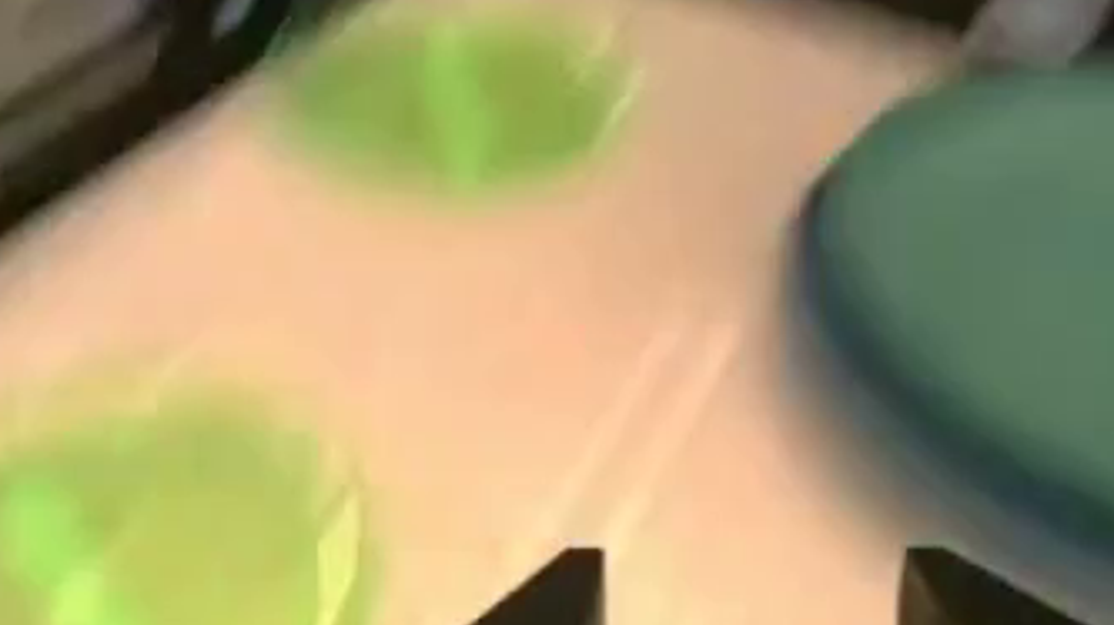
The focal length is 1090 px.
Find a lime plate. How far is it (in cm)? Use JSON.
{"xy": [48, 619], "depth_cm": 27.4}
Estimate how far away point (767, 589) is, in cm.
30.1
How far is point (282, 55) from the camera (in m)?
0.459
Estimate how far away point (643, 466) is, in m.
0.326
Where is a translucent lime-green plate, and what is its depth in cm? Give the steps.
Pixel: (463, 101)
Edge pixels: (286, 105), (623, 105)
Apparent span = 623 − 286 = 337 px
True span ≈ 13.8 cm
Depth = focal length × true span ÷ apparent span = 1090 × 13.8 ÷ 337 = 44.6 cm
